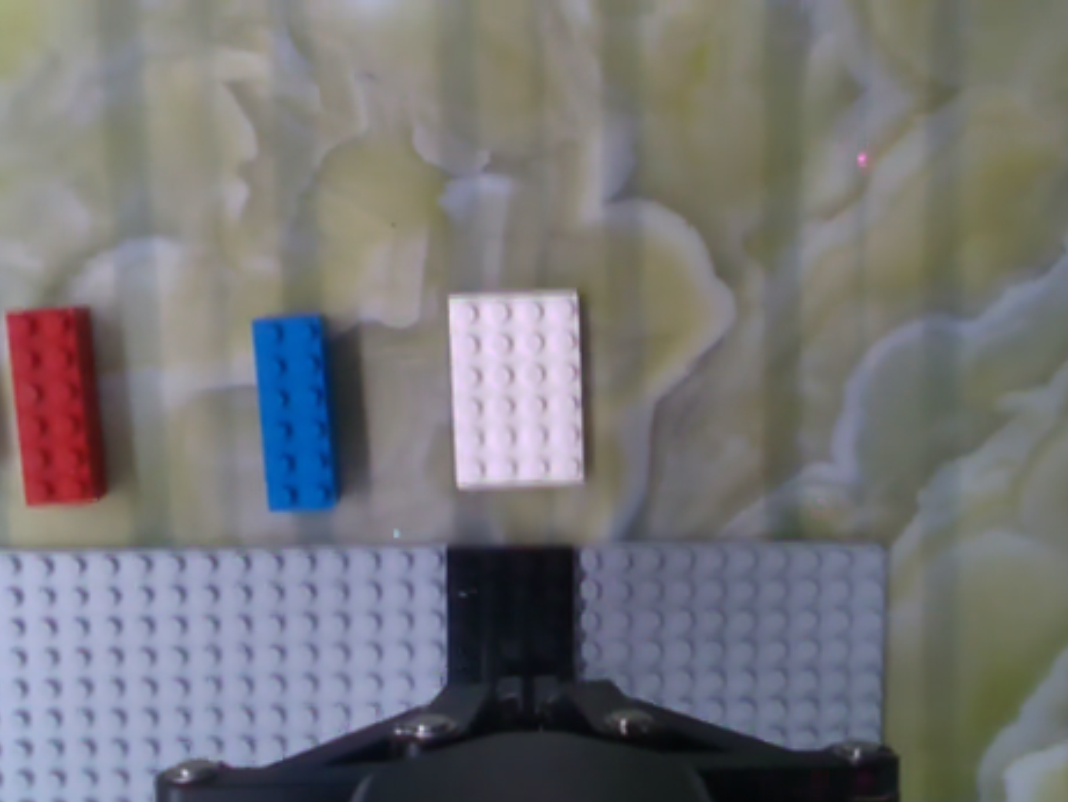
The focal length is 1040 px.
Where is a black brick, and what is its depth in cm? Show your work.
Location: (510, 613)
Endpoints: (448, 615), (578, 615)
Size in pixels = 578 - 448 = 130 px
Actual size ≈ 3.3 cm
Distance = focal length × actual size / size in pixels = 1040 × 3.3 / 130 = 26.4 cm
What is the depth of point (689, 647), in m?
0.269
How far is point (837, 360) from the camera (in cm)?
26.6
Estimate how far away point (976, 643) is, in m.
0.275
